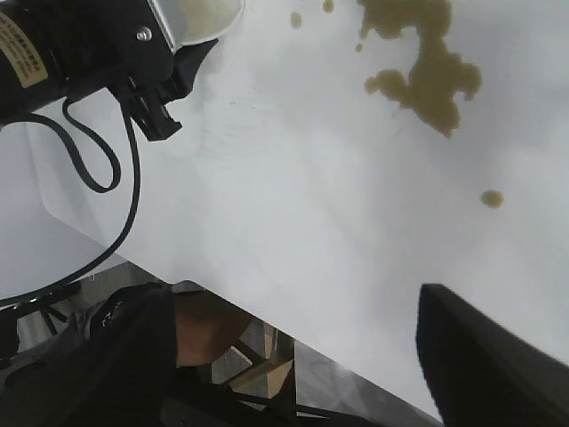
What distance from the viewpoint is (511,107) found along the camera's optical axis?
248 mm

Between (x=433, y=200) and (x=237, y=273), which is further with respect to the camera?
(x=237, y=273)

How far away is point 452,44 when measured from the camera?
10.28 inches

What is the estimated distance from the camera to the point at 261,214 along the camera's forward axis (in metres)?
0.40

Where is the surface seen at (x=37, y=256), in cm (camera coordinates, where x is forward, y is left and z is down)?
(88.9, 48.2, 10.3)

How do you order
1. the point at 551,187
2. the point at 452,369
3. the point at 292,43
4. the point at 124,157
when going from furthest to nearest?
the point at 124,157
the point at 292,43
the point at 551,187
the point at 452,369

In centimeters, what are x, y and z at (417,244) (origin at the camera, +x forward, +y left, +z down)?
(30.9, -8.8, 2.7)

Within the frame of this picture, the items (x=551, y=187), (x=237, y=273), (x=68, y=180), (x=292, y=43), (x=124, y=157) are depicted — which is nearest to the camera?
(x=551, y=187)

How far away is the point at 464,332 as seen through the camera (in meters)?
0.09

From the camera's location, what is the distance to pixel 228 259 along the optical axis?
448mm

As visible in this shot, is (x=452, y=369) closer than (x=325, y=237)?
Yes

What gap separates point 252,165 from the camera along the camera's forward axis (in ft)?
1.31

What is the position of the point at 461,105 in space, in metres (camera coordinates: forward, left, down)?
(0.266, -0.101, -0.057)

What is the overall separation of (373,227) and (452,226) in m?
0.06

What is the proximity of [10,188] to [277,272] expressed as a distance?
65.1 cm

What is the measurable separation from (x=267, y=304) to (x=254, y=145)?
14.7 centimetres

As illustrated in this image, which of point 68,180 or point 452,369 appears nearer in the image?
point 452,369

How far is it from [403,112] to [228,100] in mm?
169

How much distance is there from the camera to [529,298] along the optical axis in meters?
0.27

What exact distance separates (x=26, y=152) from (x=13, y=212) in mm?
112

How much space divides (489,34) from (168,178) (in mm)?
345

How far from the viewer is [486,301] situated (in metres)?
0.29

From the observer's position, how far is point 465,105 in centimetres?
26.5
